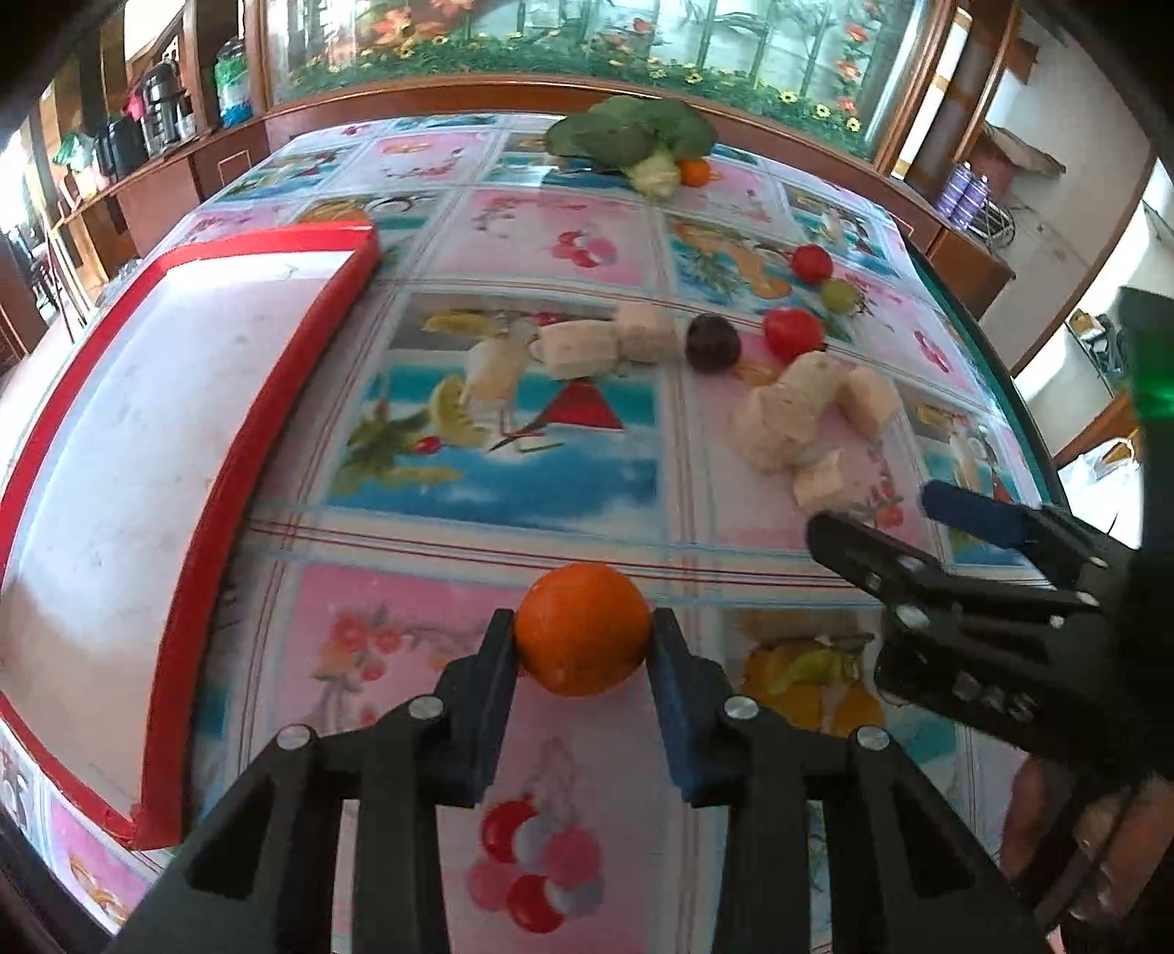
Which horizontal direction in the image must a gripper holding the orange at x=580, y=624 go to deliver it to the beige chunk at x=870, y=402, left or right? right
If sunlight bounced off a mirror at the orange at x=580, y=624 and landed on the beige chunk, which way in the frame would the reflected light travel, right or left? right
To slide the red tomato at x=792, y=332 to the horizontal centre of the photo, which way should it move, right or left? left
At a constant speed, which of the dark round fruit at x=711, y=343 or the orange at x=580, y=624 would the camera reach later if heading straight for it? the dark round fruit
